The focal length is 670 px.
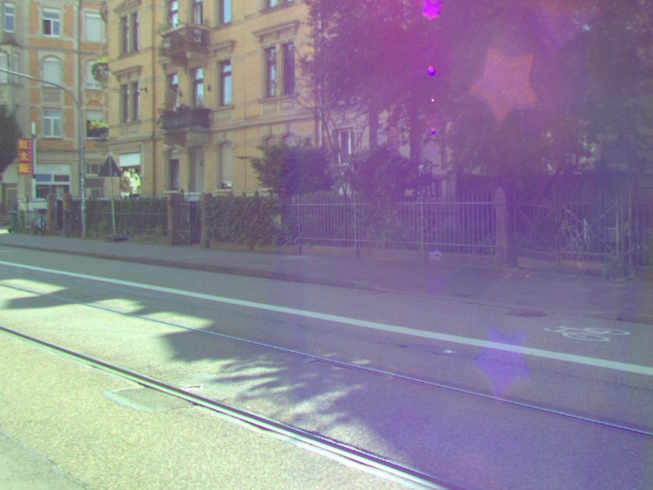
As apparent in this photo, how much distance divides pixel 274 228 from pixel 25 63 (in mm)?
43051

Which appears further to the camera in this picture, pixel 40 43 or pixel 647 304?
pixel 40 43

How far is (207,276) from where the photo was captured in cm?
1431

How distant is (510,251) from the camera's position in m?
12.3

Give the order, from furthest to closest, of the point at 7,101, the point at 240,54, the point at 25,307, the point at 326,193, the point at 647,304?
the point at 7,101 > the point at 240,54 > the point at 326,193 > the point at 25,307 > the point at 647,304

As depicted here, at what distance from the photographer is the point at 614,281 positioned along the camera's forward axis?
413 inches

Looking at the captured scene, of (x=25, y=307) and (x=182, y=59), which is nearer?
(x=25, y=307)

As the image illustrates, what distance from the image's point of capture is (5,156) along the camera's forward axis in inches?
1892

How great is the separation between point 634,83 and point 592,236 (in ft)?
12.1

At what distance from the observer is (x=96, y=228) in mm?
26892

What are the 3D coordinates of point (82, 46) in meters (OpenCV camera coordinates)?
(-18.72, -15.10, 54.72)

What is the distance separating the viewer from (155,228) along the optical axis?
22.6 metres

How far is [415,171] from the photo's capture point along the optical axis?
15.1 m

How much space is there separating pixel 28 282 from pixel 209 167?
1904cm

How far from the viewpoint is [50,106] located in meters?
54.3

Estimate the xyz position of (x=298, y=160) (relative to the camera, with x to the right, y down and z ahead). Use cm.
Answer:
(-86, -265, 2190)

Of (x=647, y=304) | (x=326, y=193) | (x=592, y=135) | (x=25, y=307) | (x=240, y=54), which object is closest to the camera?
(x=647, y=304)

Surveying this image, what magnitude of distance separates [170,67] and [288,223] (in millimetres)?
19557

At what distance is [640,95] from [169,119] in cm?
2479

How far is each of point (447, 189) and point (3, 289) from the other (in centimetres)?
1090

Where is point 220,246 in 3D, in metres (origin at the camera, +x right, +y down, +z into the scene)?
(-2.93, 0.01, 19.87)

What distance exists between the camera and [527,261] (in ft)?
40.0

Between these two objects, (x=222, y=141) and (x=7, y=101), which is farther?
(x=7, y=101)
